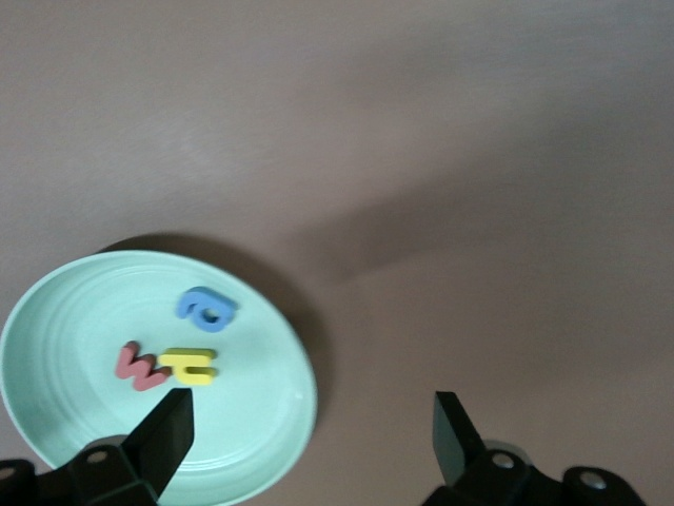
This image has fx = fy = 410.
Q1. How far is the pale mint-green plate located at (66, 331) laterally from where the fingertips are?
A1. 16.9 cm left

Q2. How much up-down offset separates the pale mint-green plate from the TCP's approach line in the tool frame?
A2. 0.5 cm up

Q3. Still short of the pale mint-green plate after the jaws advance 4 cm straight ahead?
A3. yes

